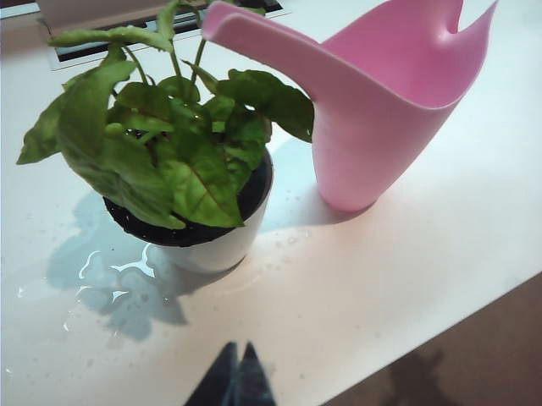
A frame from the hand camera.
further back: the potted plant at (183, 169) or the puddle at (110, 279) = the puddle
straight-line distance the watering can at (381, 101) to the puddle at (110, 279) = 318mm
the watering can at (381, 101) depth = 262mm
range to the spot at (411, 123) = 290mm
